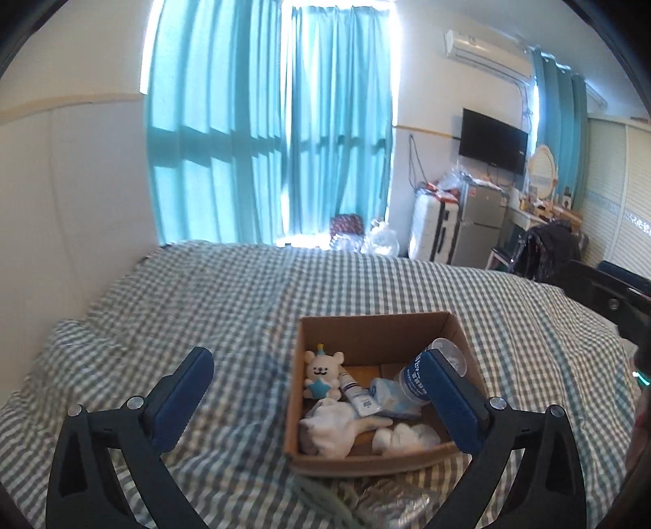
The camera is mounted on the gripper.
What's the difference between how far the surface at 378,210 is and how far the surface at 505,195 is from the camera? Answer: 74.9 cm
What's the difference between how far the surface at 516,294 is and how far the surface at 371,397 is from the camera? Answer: 17.9 cm
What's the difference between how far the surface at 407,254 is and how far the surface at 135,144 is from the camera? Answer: 171.4 cm
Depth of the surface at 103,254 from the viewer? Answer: 46.1 cm
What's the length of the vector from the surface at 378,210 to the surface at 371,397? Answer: 213.5 cm
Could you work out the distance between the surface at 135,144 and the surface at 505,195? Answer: 221.9 cm
